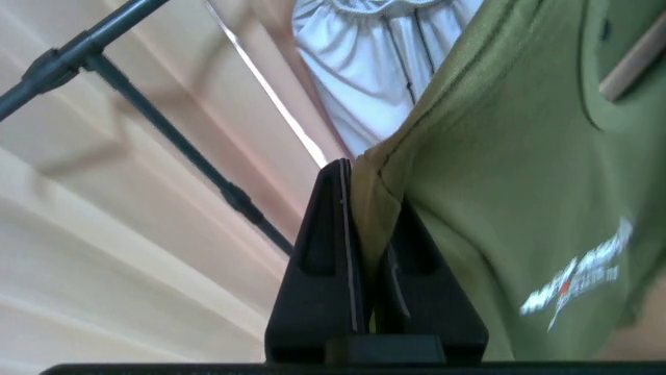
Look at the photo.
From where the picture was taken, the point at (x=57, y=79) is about 0.39 meters away.
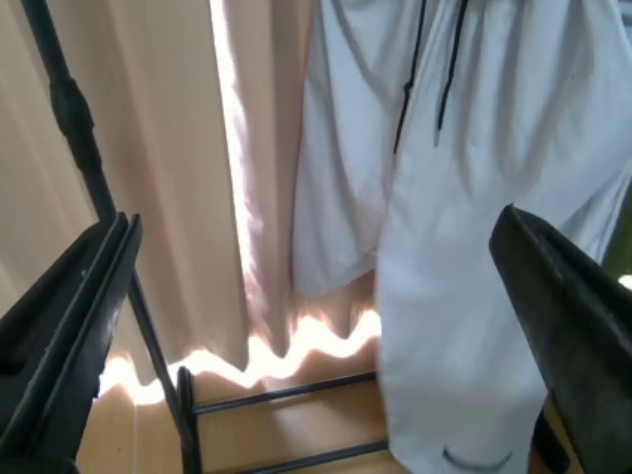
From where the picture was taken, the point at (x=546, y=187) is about 0.47 meters away.
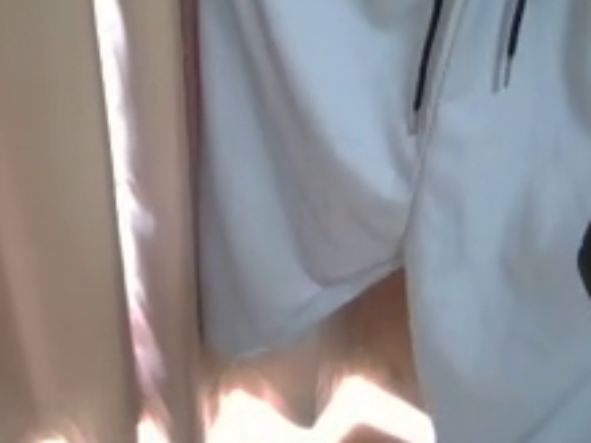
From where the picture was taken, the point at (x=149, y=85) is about 0.67 meters away.
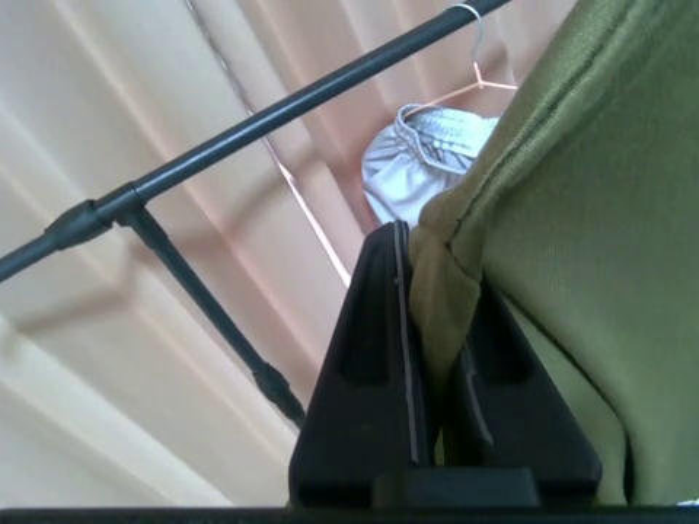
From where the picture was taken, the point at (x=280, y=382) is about 0.53 meters away.
